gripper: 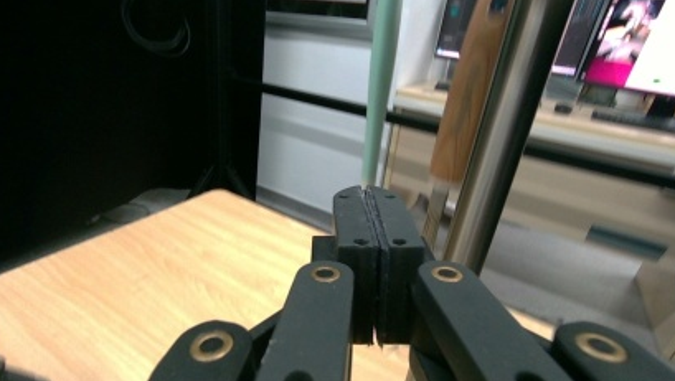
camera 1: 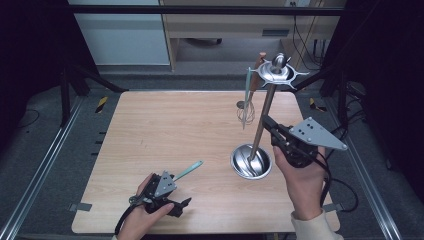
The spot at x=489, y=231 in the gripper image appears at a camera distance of 0.15 m.
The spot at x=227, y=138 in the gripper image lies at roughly 1.63 m from the camera.
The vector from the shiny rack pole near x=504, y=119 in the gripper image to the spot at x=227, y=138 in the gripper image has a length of 1.61 m.
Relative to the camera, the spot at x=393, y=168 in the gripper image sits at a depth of 1.61 m.
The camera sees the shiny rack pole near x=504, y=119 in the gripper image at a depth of 0.13 m.
